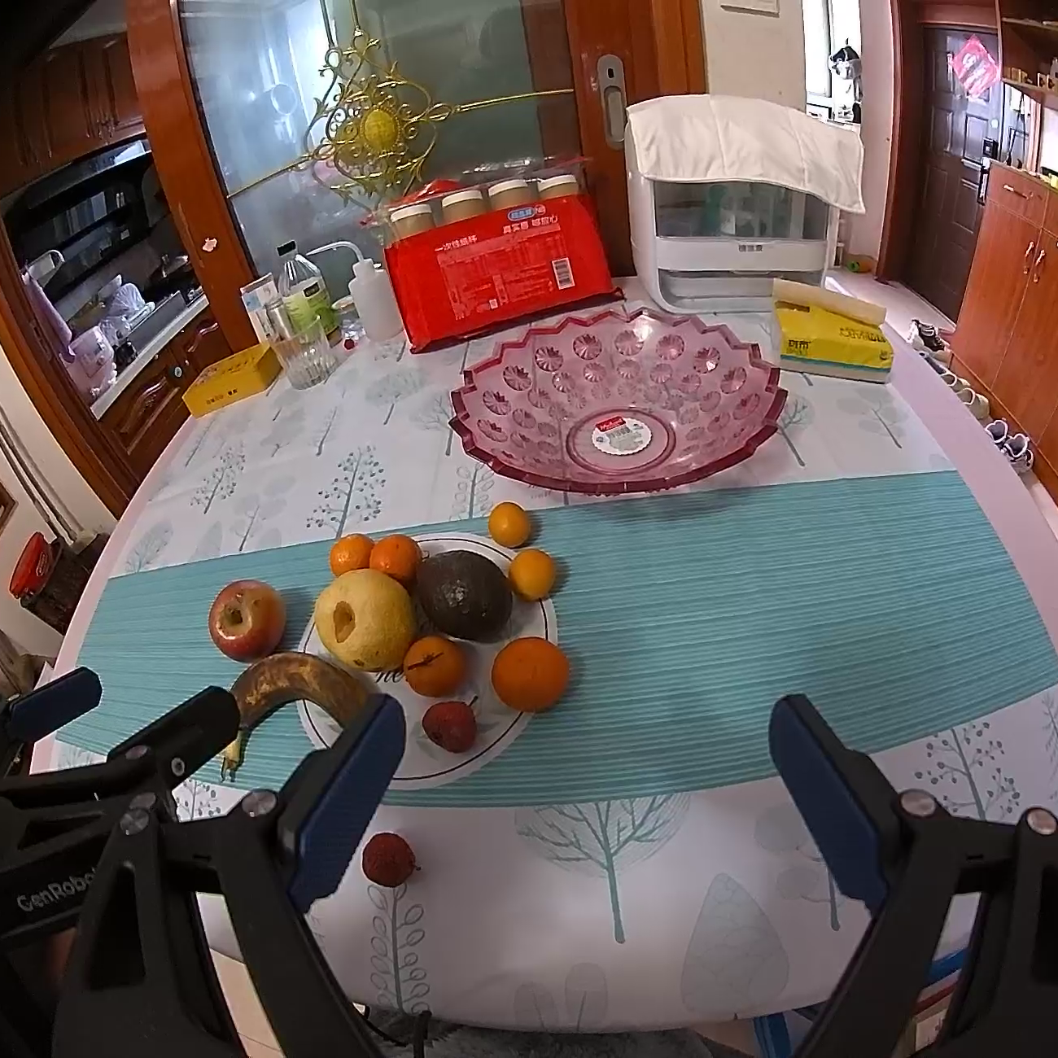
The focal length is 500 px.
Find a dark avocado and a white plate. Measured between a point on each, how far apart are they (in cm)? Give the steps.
Dark avocado: pixel (465, 596), depth ≈ 30.4 cm
White plate: pixel (429, 766), depth ≈ 28.0 cm
Difference across the image ≈ 10.8 cm
Depth difference = 30.4 - 28.0 = 2.4 cm
Total distance = √(difference across the image² + depth difference²) = √(10.8² + 2.4²) = 11.1 cm
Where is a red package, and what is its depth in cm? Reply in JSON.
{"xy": [465, 277], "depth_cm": 54.7}
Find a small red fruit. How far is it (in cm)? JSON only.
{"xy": [388, 857], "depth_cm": 22.3}
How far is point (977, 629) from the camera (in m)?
0.287
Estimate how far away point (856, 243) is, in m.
2.497
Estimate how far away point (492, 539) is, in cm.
38.7
